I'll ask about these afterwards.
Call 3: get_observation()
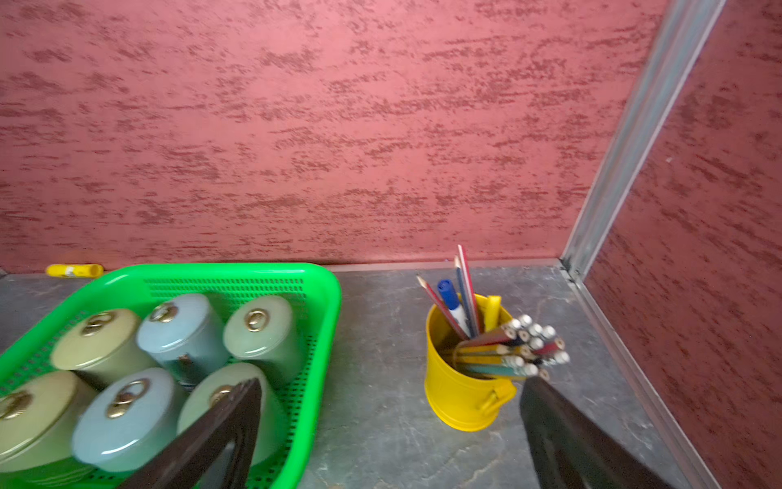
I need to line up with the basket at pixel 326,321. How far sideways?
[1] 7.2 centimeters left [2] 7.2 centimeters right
1

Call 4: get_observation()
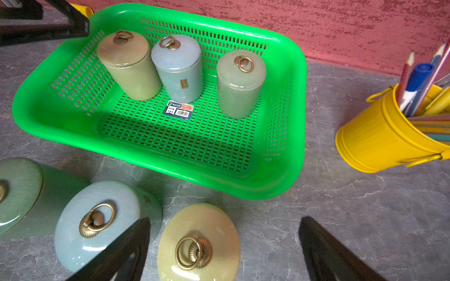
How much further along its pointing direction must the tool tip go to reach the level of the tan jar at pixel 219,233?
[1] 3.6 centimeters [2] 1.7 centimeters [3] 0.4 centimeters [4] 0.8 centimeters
1

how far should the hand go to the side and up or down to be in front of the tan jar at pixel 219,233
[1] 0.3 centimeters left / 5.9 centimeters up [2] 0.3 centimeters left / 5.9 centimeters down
2

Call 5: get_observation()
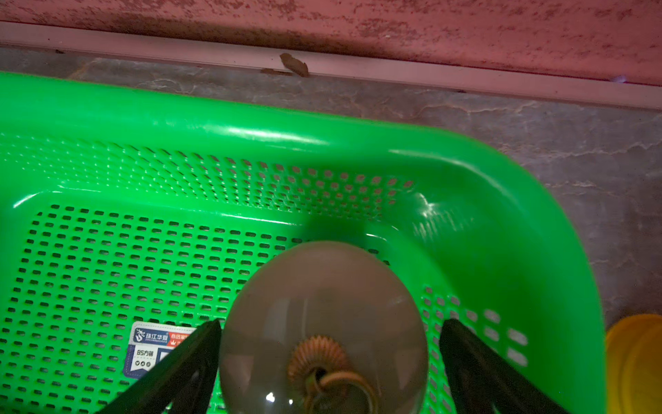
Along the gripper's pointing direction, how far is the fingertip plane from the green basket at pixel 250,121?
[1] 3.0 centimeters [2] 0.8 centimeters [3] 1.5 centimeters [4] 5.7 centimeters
1

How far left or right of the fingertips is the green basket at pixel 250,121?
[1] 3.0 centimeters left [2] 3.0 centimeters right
1

